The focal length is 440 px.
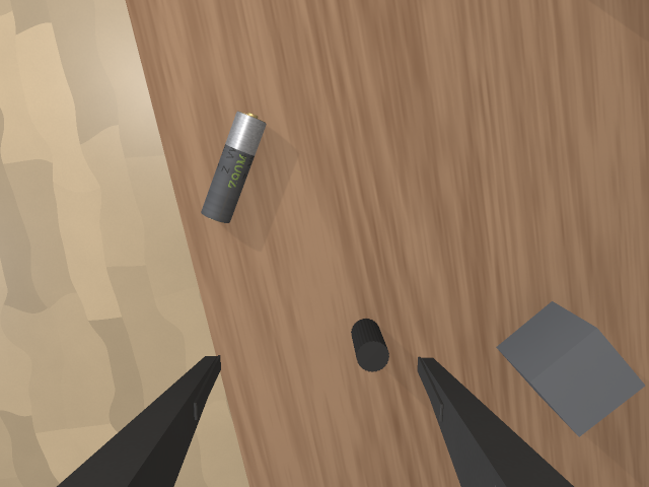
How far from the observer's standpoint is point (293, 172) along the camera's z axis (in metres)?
0.215

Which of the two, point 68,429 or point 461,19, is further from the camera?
point 68,429

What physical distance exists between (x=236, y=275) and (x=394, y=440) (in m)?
0.125

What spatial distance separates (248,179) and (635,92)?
0.189 meters

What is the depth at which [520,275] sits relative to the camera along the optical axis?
0.746ft

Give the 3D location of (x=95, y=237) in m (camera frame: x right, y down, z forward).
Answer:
(-0.113, -0.003, 0.219)

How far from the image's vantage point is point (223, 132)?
0.691 ft

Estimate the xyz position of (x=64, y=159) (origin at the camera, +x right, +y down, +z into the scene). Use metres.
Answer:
(-0.124, -0.040, 0.212)

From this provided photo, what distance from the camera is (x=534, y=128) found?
0.701 ft

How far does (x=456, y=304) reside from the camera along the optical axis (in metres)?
0.229

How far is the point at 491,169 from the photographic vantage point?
0.217 m

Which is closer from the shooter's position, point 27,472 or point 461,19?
point 461,19

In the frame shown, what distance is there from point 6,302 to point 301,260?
0.494 ft

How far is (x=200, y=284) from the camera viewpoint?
0.735 feet

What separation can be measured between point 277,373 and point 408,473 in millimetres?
94

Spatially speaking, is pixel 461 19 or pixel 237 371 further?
pixel 237 371

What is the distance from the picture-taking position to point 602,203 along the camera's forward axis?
22.1cm
